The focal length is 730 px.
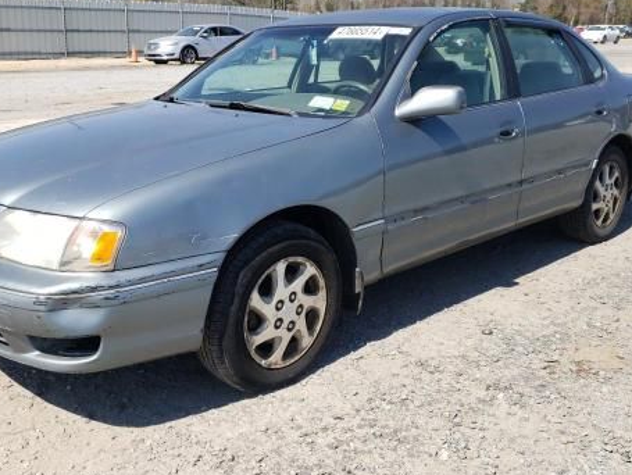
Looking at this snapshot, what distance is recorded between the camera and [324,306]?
3310 millimetres

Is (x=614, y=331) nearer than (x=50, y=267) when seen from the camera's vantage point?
No

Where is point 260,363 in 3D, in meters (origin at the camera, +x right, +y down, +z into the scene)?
(-0.24, 0.53, 3.09)

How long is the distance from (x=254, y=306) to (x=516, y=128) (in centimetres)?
202

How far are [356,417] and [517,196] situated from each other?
1895mm

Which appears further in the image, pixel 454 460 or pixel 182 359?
pixel 182 359

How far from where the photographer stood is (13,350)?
2755mm

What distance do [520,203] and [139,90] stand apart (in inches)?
472

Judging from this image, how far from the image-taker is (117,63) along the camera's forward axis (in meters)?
27.9

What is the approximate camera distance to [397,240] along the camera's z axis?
3.57m

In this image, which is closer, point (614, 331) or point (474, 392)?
point (474, 392)

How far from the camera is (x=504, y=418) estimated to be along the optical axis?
3.03 m

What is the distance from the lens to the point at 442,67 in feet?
12.7

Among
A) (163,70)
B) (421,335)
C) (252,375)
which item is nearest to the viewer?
(252,375)

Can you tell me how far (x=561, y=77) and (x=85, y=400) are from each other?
3.52 m

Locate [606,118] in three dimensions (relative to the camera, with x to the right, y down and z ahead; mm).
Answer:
(1952, -801, 4947)

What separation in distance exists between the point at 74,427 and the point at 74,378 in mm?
388

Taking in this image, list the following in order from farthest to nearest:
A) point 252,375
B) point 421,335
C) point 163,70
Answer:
point 163,70 > point 421,335 > point 252,375

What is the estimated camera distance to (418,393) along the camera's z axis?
3.19 metres

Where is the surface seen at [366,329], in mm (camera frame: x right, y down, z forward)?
(258, 477, 3816)

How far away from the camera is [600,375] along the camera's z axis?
3.40m

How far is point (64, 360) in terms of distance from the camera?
2.69 m

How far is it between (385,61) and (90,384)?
210 centimetres
